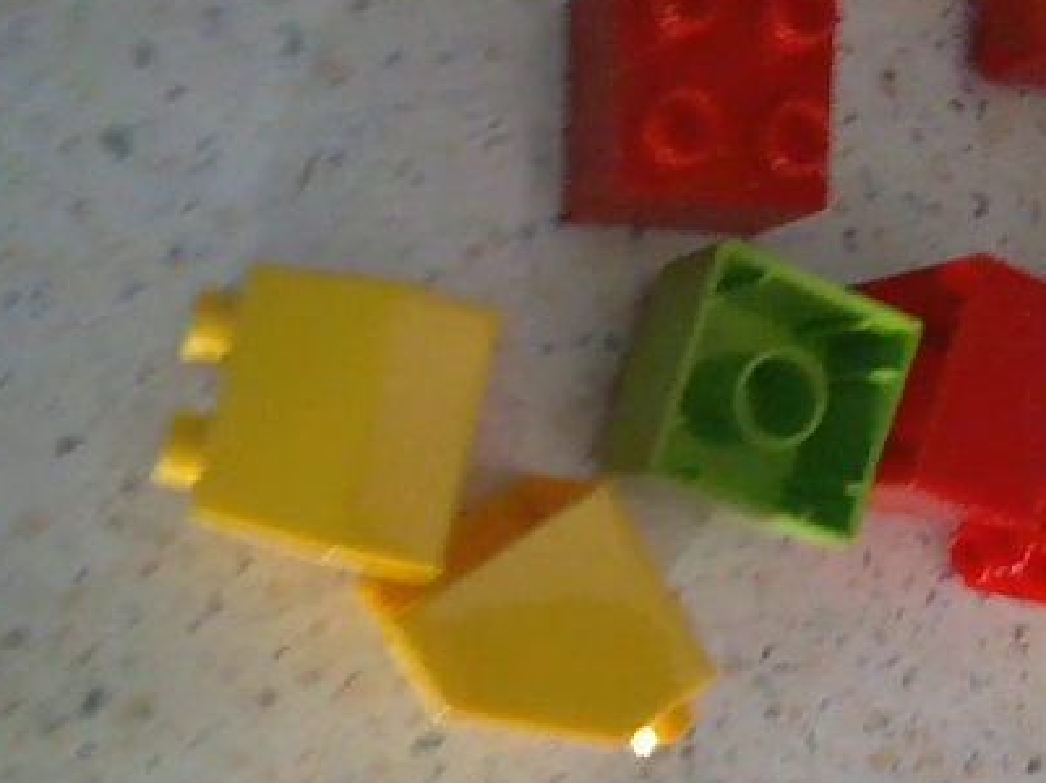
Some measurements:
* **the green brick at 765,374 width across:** 3.6cm
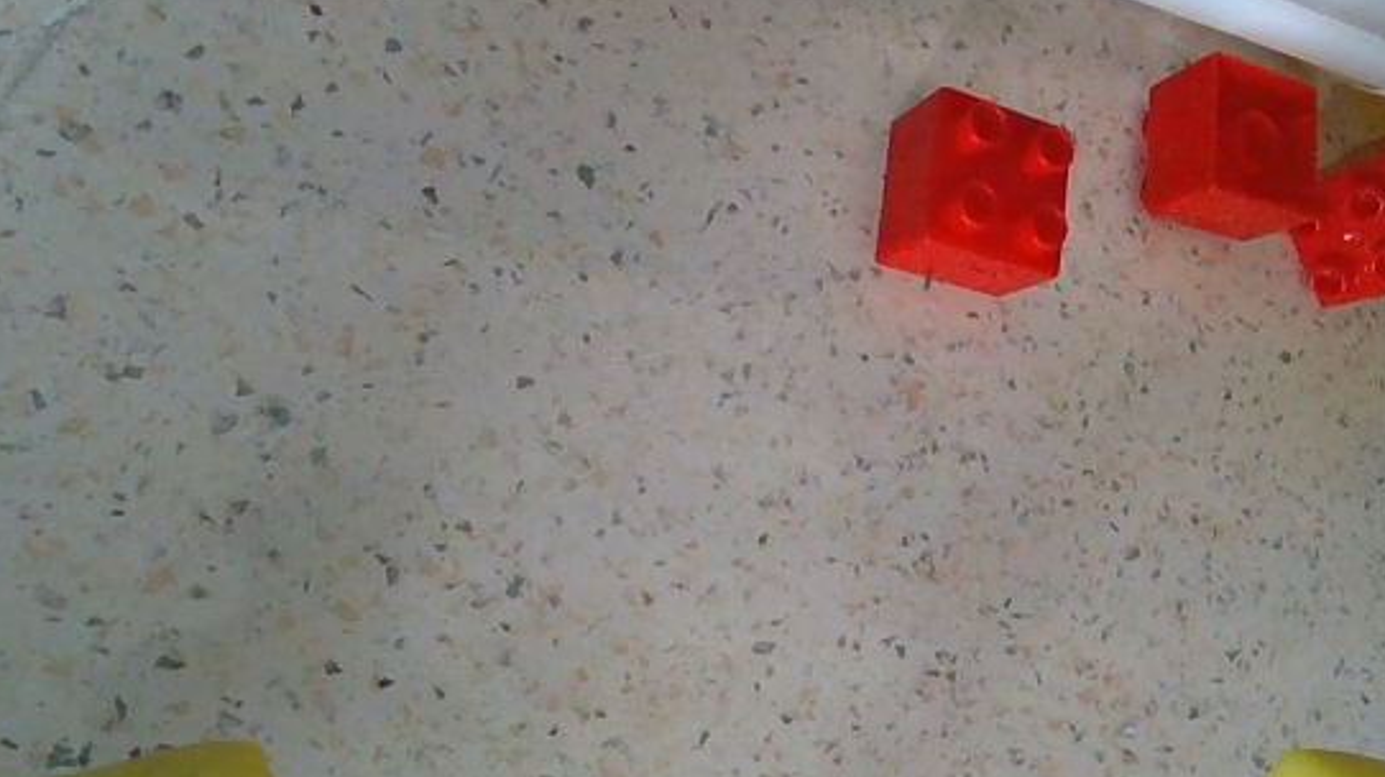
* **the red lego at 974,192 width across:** 3.5cm
